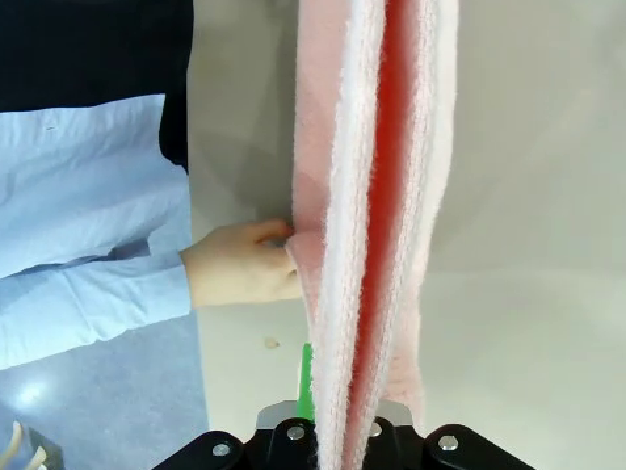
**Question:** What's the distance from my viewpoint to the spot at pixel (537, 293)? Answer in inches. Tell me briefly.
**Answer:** Somewhere near 18.1 in.

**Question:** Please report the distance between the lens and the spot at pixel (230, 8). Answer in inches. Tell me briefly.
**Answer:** Depth: 18.8 in.

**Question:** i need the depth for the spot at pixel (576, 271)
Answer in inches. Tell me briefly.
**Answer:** Its depth is about 17.4 in.

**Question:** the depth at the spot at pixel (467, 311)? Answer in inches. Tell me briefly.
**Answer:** The spot at pixel (467, 311) sits about 19.2 in away.

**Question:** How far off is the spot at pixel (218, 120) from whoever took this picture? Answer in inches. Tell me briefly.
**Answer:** Maybe 20.2 in.

